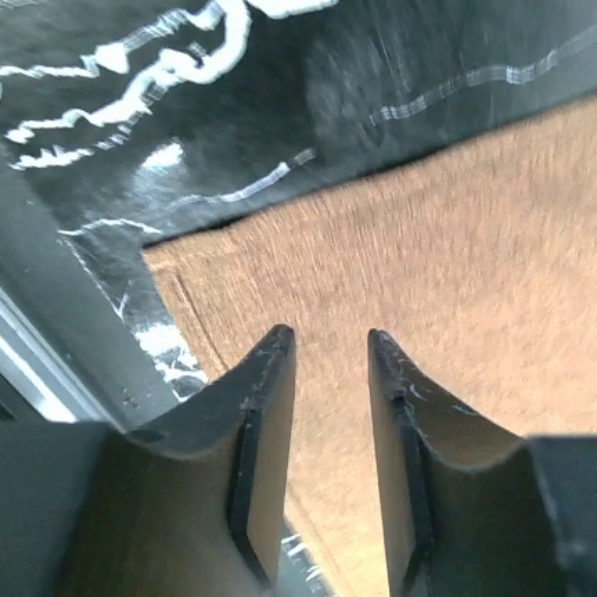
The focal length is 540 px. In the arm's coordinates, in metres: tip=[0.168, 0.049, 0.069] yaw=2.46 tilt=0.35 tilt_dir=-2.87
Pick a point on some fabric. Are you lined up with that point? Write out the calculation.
Fabric: pixel (575, 265)
Spot straight below the gripper: (301, 230)
Gap right in the picture ≈ 0.121 m
Gap up in the picture ≈ -0.028 m
Picture right, in the arm's axes = (cos(yaw), sin(yaw)) = (cos(2.46), sin(2.46)) = (-0.777, 0.630)
Picture up, in the arm's axes = (-sin(yaw), cos(yaw)) = (-0.630, -0.777)
Move = gap right × picture right + gap up × picture up = 0.121 × (-0.777, 0.630) + (-0.028) × (-0.630, -0.777) = (-0.076, 0.098) m
Goal = tip + move = (0.168, 0.049) + (-0.076, 0.098) = (0.092, 0.147) m
Distance to move = √((-0.076)² + 0.098²) = 0.124 m
Lined up (within 0.02 m)? 0.124 ≥ 0.02, so no
